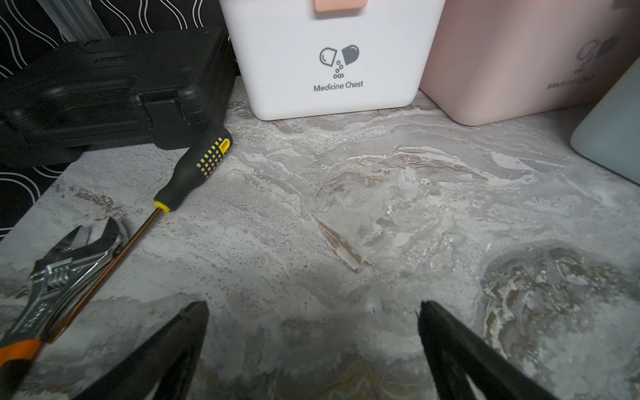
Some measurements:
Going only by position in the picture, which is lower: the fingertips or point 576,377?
Point 576,377
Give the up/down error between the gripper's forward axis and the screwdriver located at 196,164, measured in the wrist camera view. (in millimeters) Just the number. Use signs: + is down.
-14
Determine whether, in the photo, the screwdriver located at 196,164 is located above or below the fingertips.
Above
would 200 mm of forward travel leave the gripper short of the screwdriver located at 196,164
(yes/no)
No
